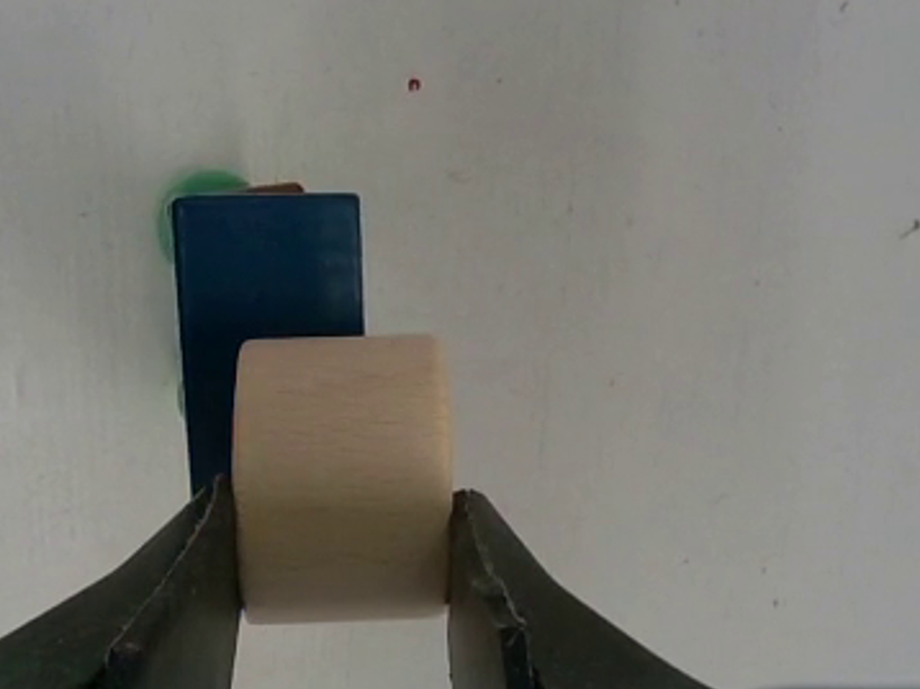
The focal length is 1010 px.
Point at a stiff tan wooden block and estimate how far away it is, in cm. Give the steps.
Pixel: (343, 458)
Edges: (343, 338), (343, 618)
Span in pixels = 618 - 338 = 280 px
True span: about 4.0 cm
Depth = focal length * true span / span in pixels = 1010 * 4.0 / 280 = 14.4 cm
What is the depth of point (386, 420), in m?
0.14
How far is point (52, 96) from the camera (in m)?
0.30
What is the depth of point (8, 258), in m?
0.30
